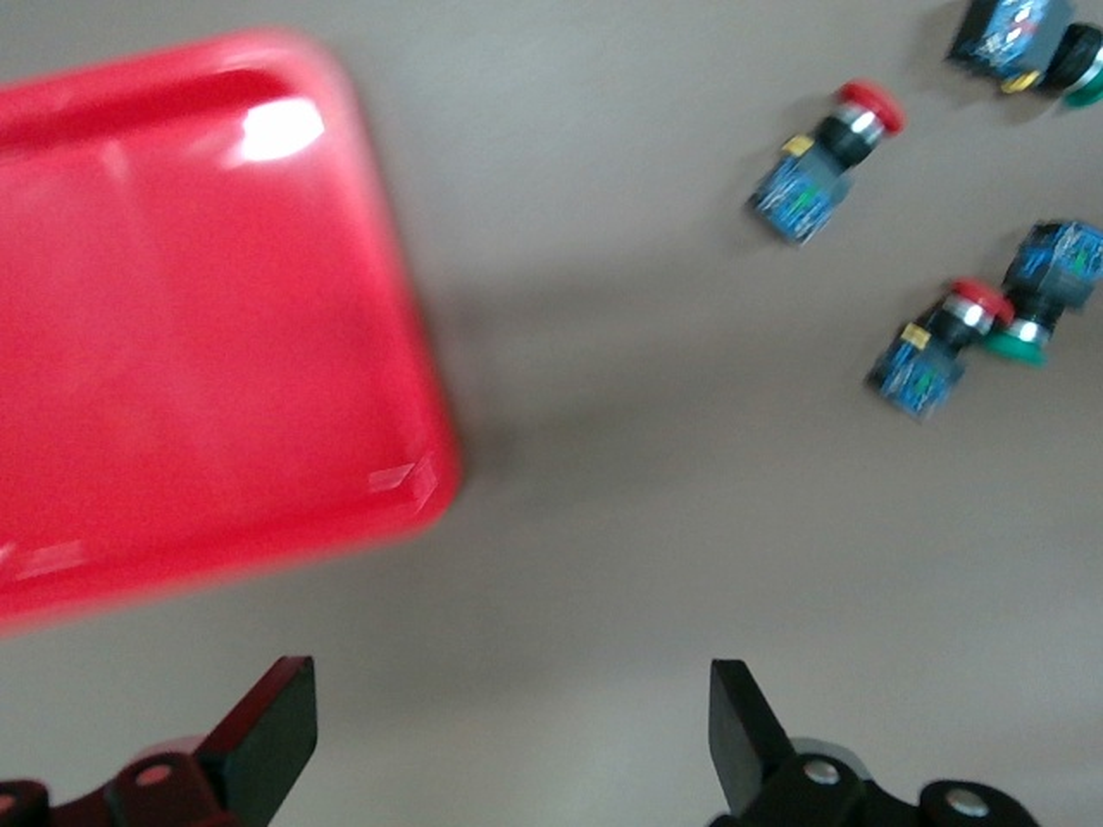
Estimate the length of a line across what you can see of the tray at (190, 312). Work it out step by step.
Actual span ≈ 27.6 cm
Opposite edges: (113, 62), (237, 573)
Apparent span = √((237 - 113)² + (573 - 62)²) = 526 px
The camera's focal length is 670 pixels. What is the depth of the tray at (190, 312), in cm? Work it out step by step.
Depth = focal length × actual span / apparent span = 670 × 27.6 / 526 = 35.2 cm
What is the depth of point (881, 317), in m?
0.399
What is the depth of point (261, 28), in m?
0.317
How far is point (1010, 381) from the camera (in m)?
0.426
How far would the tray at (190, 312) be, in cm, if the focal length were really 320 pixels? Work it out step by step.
Depth = focal length × actual span / apparent span = 320 × 27.6 / 526 = 16.8 cm
